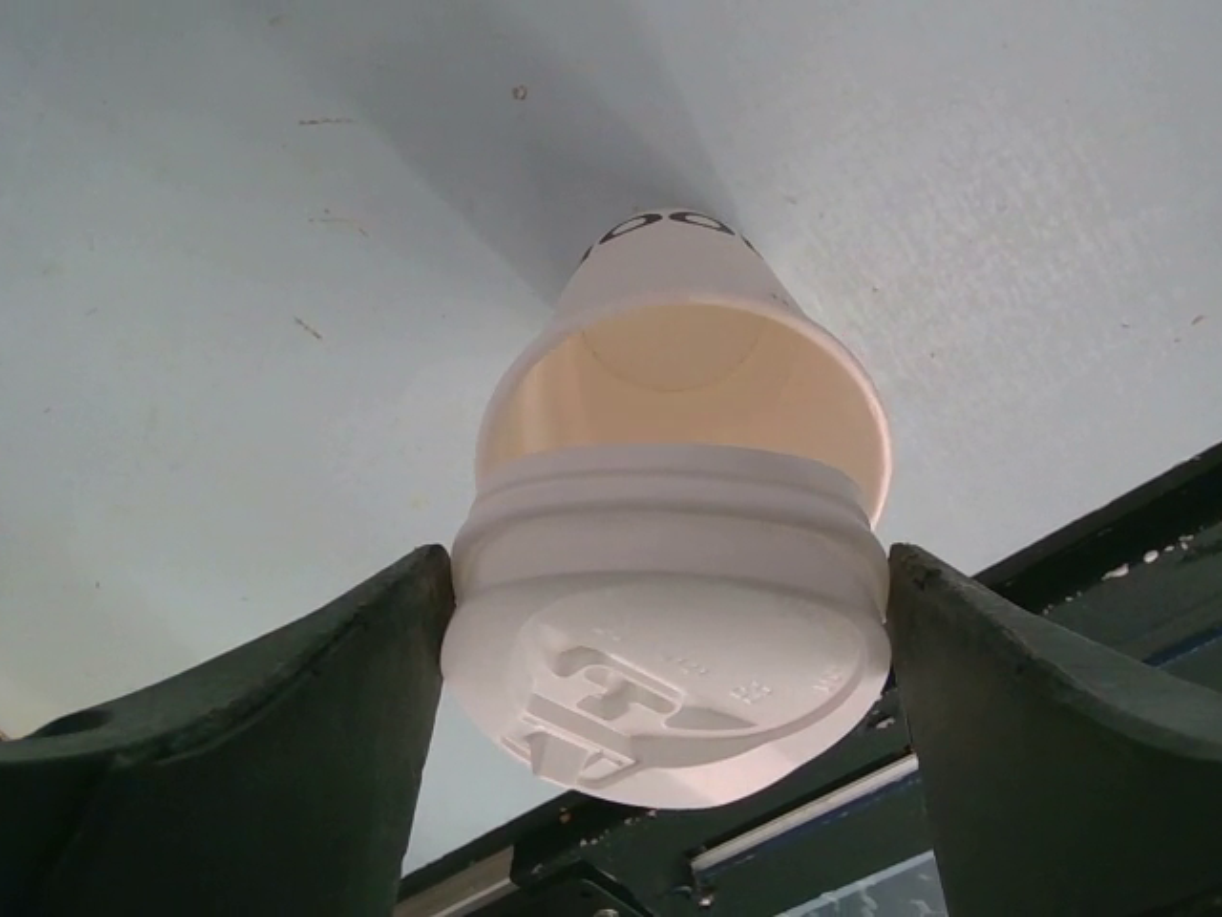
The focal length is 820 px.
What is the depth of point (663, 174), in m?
0.249
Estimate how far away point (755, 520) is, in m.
0.122
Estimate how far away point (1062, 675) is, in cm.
8.5
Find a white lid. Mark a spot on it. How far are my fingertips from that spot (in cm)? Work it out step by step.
Where the fingertips would meet: pixel (669, 560), depth ~ 14.9 cm
White lid: pixel (665, 644), depth ~ 12.6 cm
Ahead = object depth - fingertip depth = 12.6 - 14.9 = -2.3 cm
Right of the fingertips ~ 0.0 cm
Down from the fingertips ~ 1.0 cm
Straight-line distance = sqrt(ahead**2 + right**2 + down**2) = sqrt((-2.3)**2 + 0.0**2 + 1.0**2) = 2.5 cm
